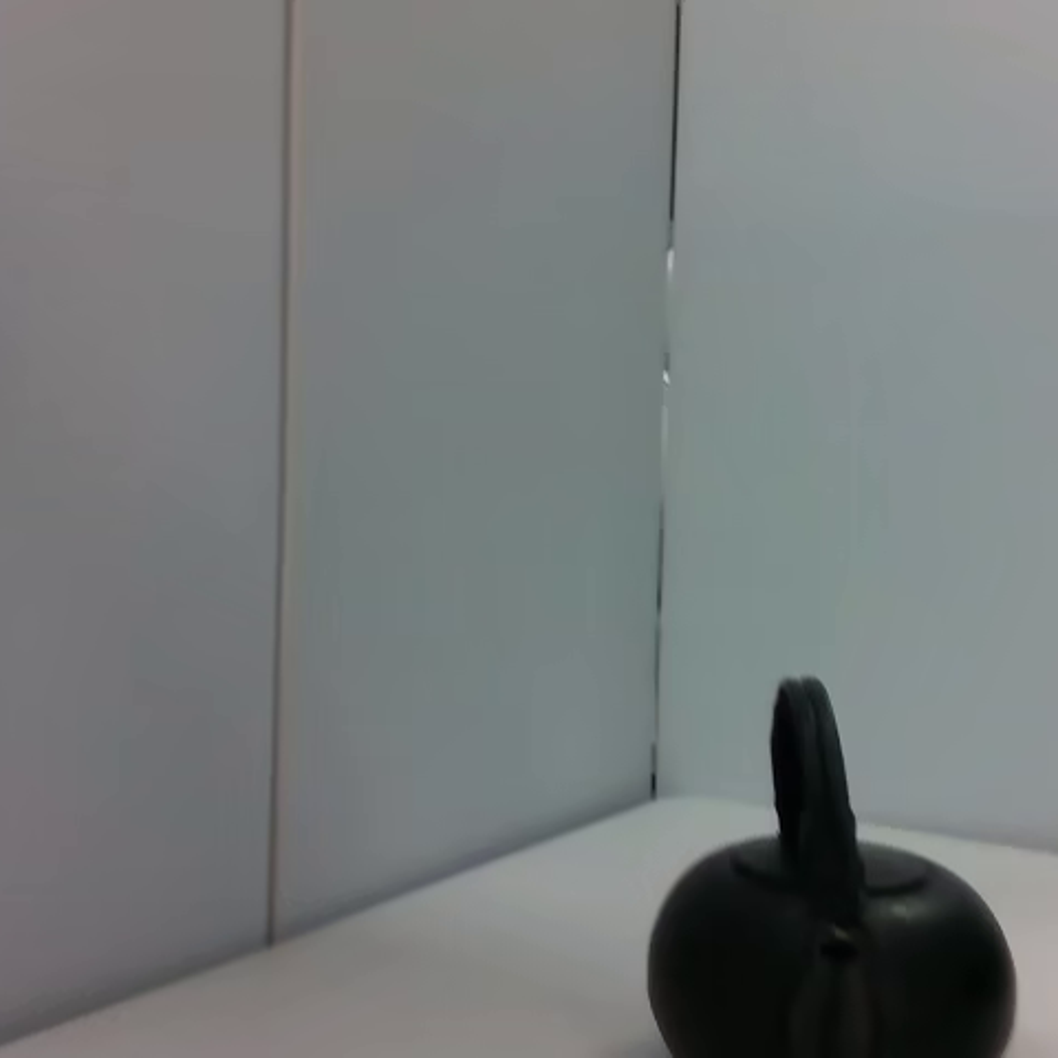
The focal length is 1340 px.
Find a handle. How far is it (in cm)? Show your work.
Location: (814, 816)
Endpoints: (791, 681), (833, 924)
Size in the image = sqrt((833 - 791)**2 + (924 - 681)**2) = 247 px
True size ~ 8.7 cm
Distance = focal length * true size / size in the image = 1340 * 8.7 / 247 = 47.2 cm
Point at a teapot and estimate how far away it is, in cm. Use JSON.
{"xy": [810, 942], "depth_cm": 45.3}
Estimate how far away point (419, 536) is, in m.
0.742
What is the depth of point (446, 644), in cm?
76.8
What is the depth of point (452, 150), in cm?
74.4
